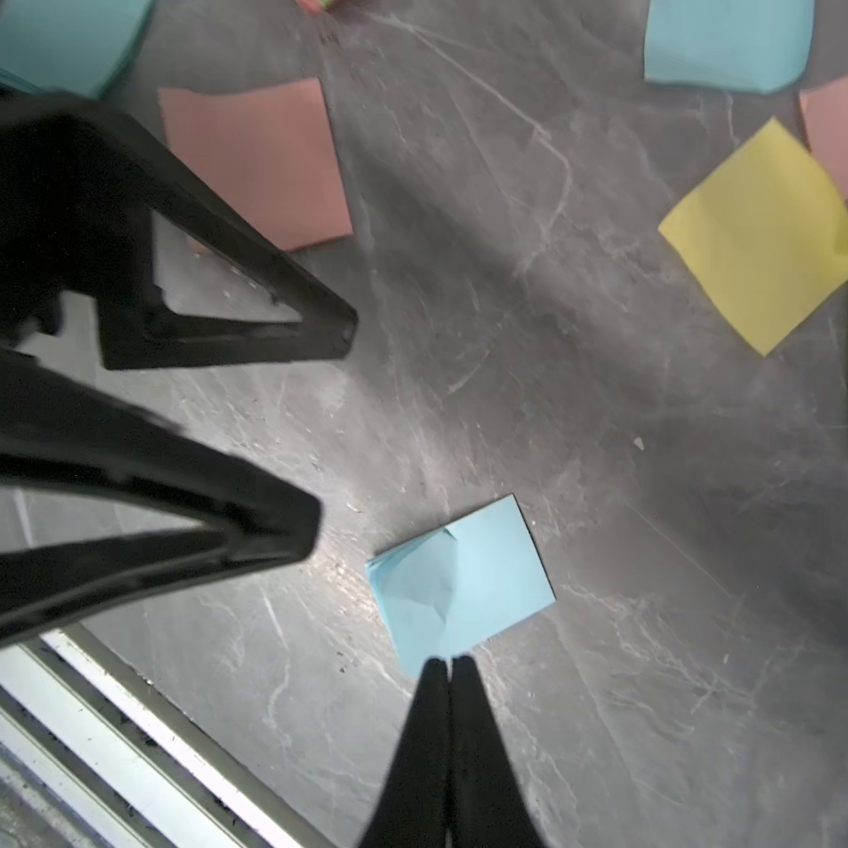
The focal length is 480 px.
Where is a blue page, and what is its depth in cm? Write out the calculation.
Position in the image: (732, 45)
Edges: (645, 46), (810, 46)
Size in the image = 810 - 645 = 165 px
Physical size ≈ 7.3 cm
Distance = focal length · physical size / size in the image = 480 · 7.3 / 165 = 21.2 cm
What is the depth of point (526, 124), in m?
0.230
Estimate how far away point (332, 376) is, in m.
0.233
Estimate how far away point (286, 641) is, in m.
0.231
